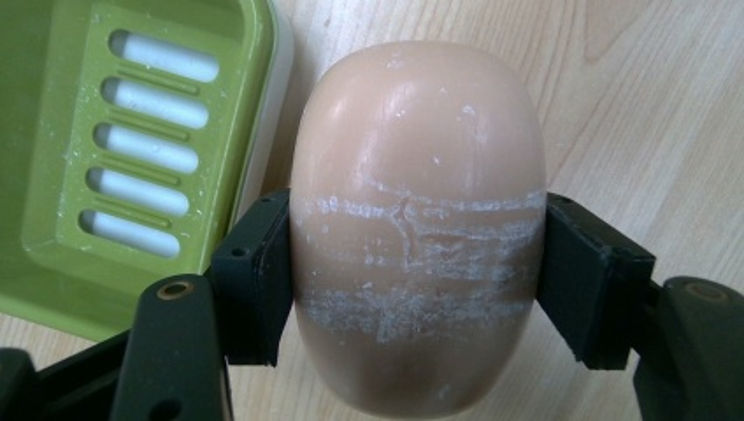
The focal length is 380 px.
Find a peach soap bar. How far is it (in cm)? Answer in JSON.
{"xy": [418, 218], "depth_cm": 6.8}
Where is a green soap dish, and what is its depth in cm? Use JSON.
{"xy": [60, 176], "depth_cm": 14.6}
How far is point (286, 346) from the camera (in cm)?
16.2
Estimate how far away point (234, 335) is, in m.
0.071
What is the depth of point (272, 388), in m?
0.166
